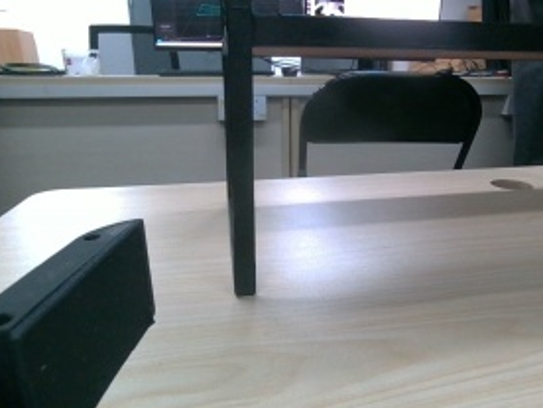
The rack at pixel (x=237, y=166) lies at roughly 265 millimetres from the camera.
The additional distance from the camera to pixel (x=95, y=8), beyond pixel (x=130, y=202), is 2936 millimetres.
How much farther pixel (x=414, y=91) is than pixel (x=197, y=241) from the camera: 604 millimetres.
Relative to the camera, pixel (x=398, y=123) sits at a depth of 1035 millimetres.
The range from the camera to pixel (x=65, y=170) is 1514 millimetres.
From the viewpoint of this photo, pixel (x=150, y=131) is 1522 millimetres away.
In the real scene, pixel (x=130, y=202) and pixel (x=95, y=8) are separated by 3506 millimetres, point to point.
